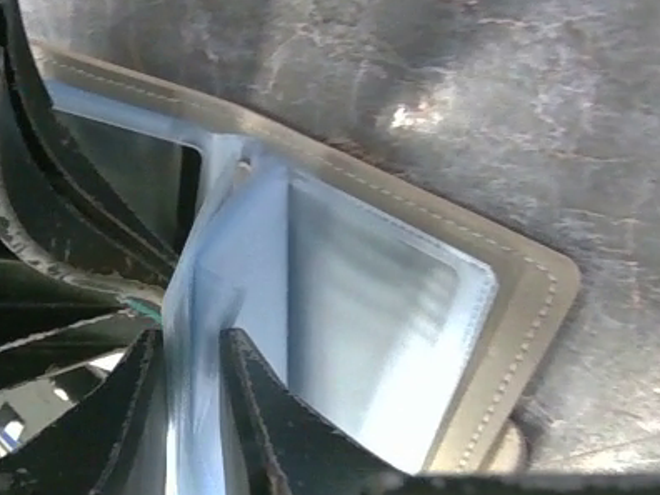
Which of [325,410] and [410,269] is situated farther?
[325,410]

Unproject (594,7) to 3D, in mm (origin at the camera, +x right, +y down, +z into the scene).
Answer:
(43, -40, 131)

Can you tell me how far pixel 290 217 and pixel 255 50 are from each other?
41 millimetres

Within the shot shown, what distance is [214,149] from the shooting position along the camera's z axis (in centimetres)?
17.9

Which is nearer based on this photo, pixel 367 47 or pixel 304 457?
pixel 304 457

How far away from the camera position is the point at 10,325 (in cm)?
15.3

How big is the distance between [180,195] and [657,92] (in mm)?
110

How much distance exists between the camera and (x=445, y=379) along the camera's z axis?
6.79 inches

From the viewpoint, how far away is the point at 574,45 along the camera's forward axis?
134mm

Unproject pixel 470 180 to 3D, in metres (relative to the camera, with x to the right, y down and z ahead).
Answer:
(0.027, -0.013, 0.153)

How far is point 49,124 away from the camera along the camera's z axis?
0.448ft

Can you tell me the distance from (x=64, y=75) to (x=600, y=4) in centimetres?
14.6

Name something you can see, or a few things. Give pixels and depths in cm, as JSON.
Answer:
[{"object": "pale sheet", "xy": [217, 259], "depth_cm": 14.9}]

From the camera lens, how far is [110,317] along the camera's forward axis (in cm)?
16.9

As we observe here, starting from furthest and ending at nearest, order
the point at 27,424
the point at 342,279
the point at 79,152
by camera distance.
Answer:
the point at 27,424, the point at 342,279, the point at 79,152

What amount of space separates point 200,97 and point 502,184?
7.8 cm

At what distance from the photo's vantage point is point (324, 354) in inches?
7.37

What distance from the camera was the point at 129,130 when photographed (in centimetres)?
19.1
